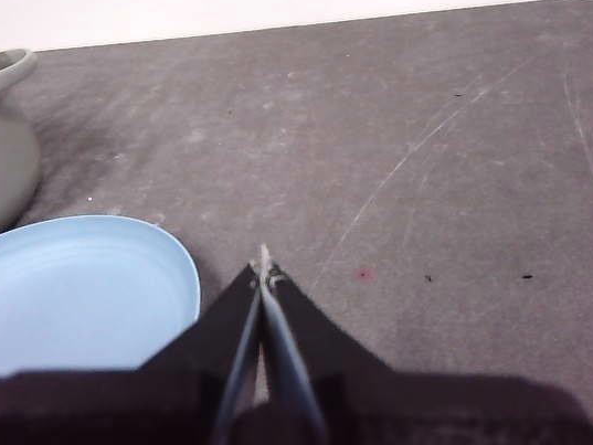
Prompt: What distance is the plate at (88, 290) from the robot's fingertips?
Response: 21.0 cm

